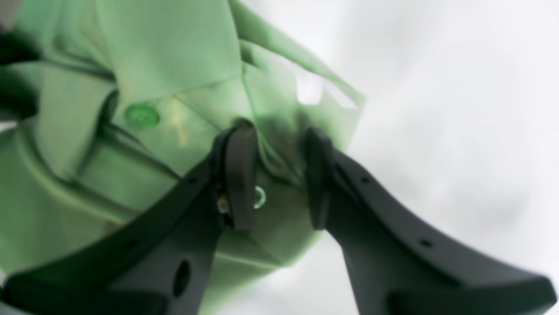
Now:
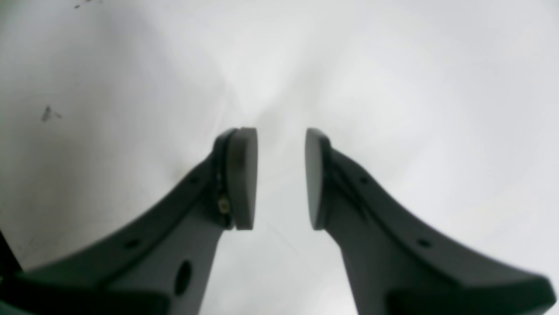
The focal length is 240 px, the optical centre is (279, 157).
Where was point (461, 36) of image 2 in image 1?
out of view
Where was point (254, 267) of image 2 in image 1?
out of view
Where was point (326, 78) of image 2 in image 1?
[351, 27]
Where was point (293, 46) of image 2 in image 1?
out of view
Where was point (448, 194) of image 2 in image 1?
out of view
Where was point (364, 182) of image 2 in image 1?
on the gripper
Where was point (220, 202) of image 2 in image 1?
on the gripper
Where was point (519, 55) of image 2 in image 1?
out of view
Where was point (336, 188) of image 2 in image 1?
on the gripper
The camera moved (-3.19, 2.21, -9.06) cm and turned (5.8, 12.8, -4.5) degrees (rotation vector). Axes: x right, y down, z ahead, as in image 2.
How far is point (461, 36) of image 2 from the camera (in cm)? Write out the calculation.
Match in image 1: out of view, so can't triangulate
Depth: about 25.9 cm
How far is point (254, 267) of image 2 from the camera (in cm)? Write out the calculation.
Match in image 1: out of view, so can't triangulate
Depth: about 19.6 cm
